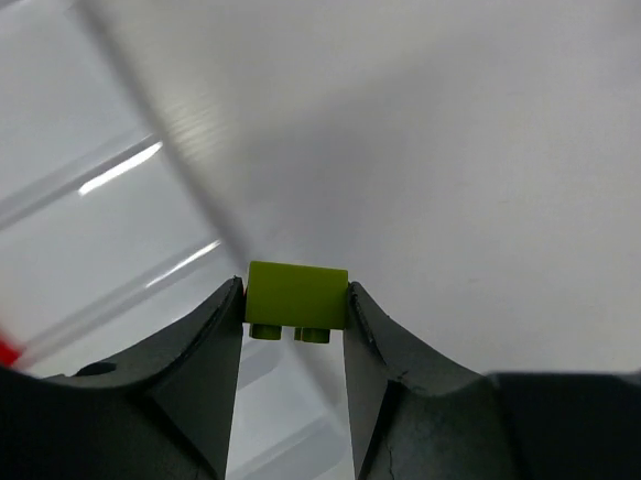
**The spot at (91, 137) and the lime green lego at (296, 295): which one is nearer to the camera?**
The lime green lego at (296, 295).

**Out of the spot at (185, 181) and the spot at (584, 279), which is closer in?**
The spot at (185, 181).

**How far from the camera would you say the spot at (414, 116) is?**
0.298 meters.

**Which one is more distant from the lens: the spot at (351, 129) or the spot at (524, 282)?**
The spot at (524, 282).

**Estimate the camera's range to the spot at (76, 240).**
0.265 meters.

